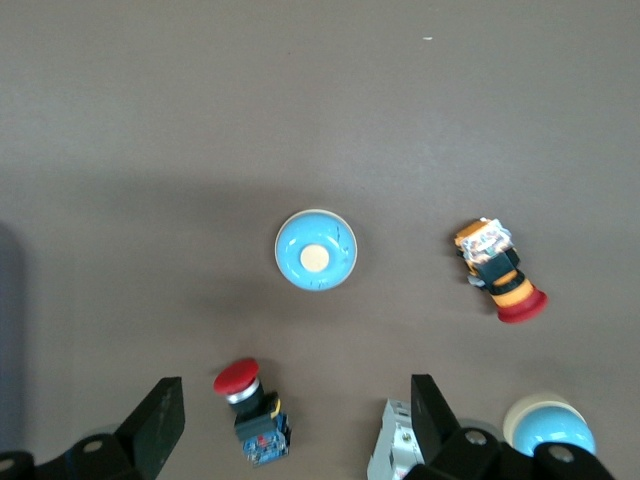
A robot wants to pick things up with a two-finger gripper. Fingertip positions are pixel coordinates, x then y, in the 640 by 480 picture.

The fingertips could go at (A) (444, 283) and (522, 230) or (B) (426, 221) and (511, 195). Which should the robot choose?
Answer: A

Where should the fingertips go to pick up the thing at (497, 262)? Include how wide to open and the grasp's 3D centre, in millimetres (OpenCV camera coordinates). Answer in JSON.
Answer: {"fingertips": [[456, 289], [522, 247]], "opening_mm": 60, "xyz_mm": [131, 21, 302]}

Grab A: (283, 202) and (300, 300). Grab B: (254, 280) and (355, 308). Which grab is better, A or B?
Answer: A

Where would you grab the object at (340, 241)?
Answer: [[263, 236], [367, 260]]

